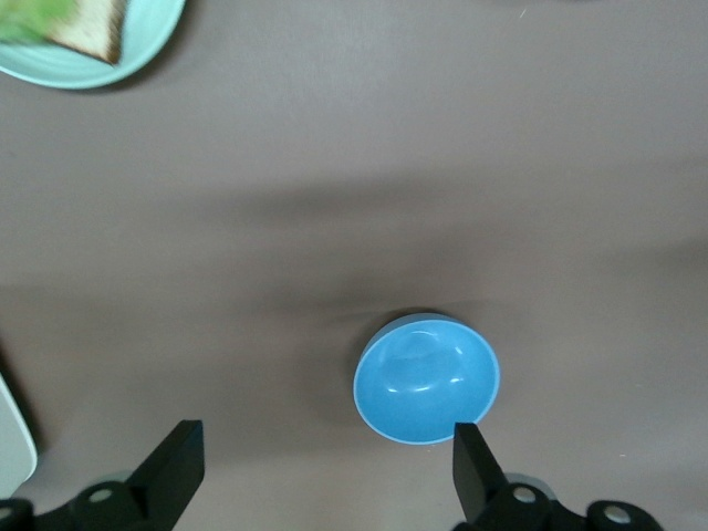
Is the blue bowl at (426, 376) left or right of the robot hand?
right

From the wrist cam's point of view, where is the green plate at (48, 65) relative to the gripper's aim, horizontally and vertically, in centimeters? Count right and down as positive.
[-22.0, -20.0]

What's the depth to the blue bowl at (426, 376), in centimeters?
43.4

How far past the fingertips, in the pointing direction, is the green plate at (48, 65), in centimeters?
17.0

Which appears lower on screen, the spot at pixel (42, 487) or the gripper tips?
the spot at pixel (42, 487)

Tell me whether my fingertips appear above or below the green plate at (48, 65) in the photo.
below

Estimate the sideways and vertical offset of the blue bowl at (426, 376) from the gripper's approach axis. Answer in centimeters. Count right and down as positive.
[8.0, 6.9]

